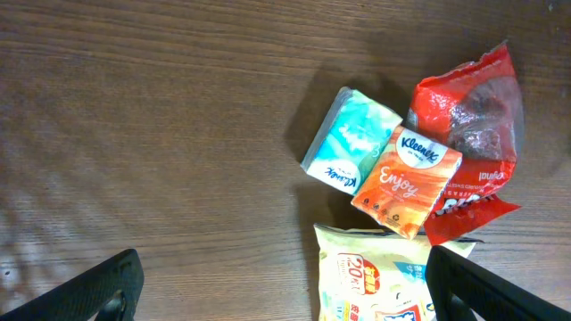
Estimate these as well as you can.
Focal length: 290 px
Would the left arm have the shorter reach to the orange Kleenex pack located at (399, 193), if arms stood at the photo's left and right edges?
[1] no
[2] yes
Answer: 1
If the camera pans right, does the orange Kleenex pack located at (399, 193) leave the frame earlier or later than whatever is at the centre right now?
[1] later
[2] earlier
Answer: 1
